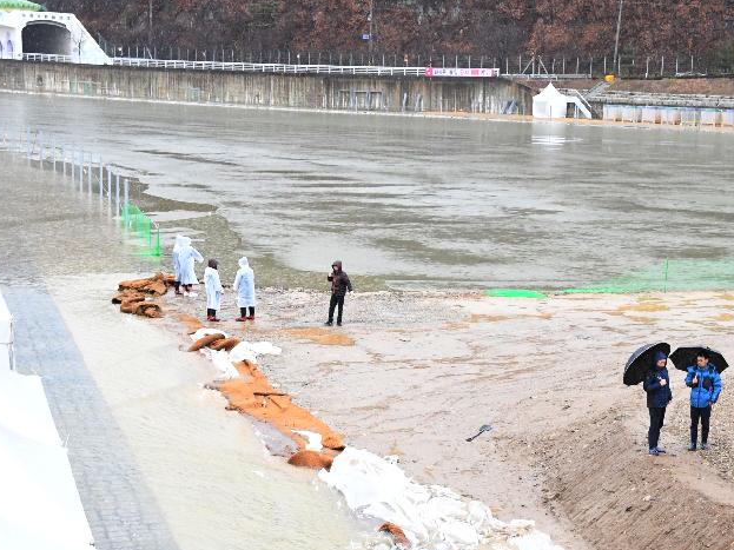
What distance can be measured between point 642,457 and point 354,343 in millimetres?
8422

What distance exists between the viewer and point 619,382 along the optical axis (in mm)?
19719

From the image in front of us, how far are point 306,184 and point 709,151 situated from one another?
31270mm

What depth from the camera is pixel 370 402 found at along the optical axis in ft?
63.3

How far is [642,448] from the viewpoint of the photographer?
15.4 metres

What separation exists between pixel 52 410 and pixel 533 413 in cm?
655

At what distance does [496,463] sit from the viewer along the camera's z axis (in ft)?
54.9

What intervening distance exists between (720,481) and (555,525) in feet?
6.18

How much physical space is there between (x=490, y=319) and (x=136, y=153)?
4102cm

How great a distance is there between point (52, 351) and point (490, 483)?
850 cm

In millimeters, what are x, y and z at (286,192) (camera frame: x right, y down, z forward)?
(-2945, -3035, 48705)

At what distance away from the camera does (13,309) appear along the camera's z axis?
24827mm

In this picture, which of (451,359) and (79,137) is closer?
(451,359)

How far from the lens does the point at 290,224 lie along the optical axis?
39972 millimetres

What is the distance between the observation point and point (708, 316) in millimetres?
25565

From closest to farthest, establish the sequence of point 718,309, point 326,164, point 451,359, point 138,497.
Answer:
point 138,497 → point 451,359 → point 718,309 → point 326,164

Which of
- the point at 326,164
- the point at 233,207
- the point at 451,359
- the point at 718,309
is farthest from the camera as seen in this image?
the point at 326,164

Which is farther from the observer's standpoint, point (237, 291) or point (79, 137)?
point (79, 137)

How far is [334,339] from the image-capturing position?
2295 cm

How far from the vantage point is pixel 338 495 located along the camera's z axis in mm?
15409

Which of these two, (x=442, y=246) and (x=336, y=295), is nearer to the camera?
(x=336, y=295)

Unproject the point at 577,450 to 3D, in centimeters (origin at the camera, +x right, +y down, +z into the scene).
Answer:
(264, 220, 1642)

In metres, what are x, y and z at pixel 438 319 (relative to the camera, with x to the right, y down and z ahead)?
(1.36, 0.85, 24.99)
